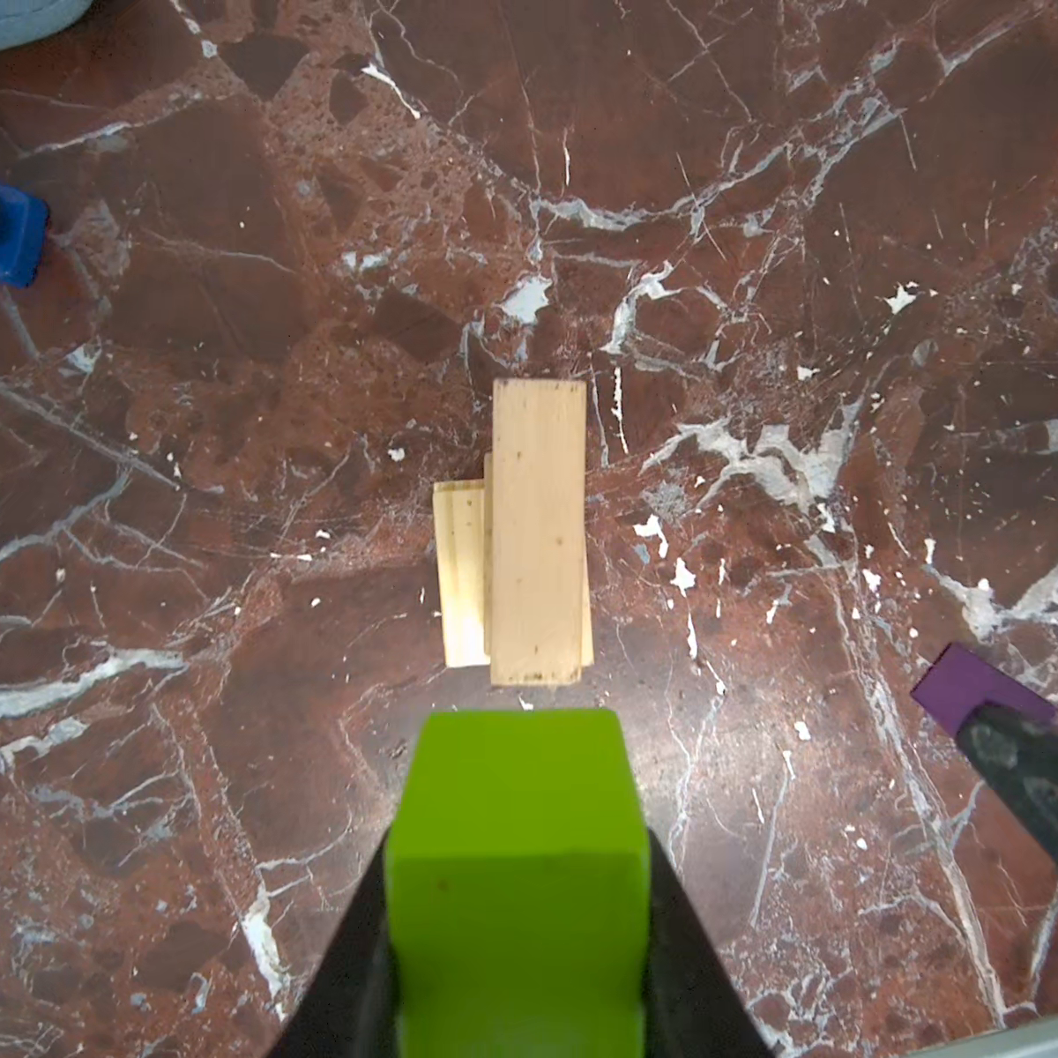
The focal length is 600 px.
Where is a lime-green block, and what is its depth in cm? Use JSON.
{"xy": [516, 853], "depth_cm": 6.6}
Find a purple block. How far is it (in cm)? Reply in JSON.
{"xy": [962, 681], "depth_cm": 25.3}
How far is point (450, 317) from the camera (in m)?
0.24
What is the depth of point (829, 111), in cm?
24.5
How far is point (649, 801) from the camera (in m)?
0.25
